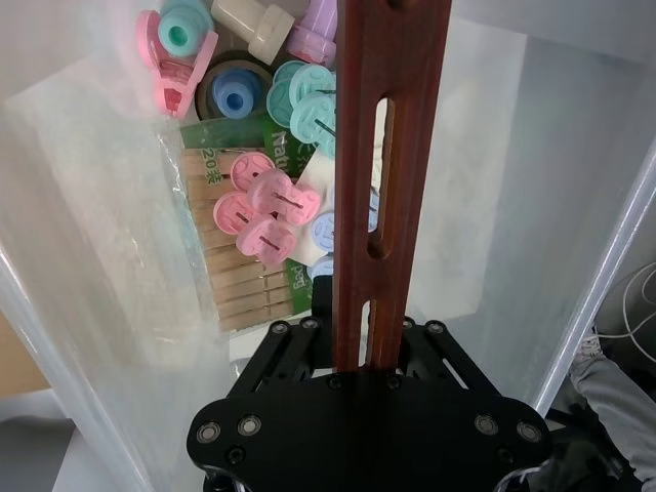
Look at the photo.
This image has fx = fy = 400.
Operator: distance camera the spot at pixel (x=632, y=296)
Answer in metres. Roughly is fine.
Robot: 1.26
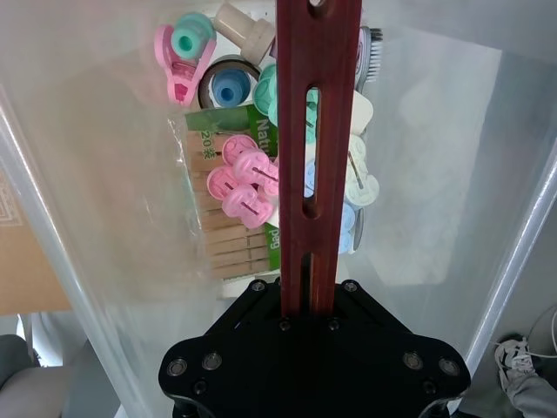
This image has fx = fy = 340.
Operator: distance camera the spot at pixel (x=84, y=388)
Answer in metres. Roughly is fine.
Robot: 0.44
